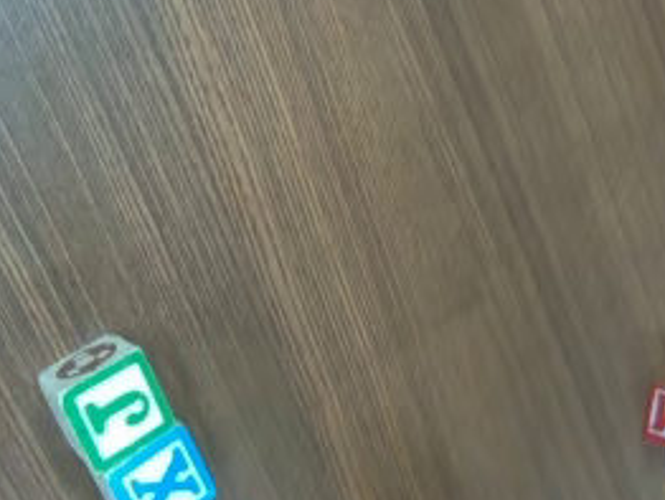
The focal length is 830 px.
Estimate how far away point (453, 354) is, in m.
0.366
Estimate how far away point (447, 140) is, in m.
0.371
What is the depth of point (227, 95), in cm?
31.7
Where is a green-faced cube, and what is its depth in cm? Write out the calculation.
Position in the image: (102, 389)
Endpoints: (78, 349), (136, 450)
Apparent span = sqrt((136 - 78)^2 + (450 - 349)^2) = 116 px
True span: about 3.8 cm
Depth = focal length * true span / apparent span = 830 * 3.8 / 116 = 27.2 cm
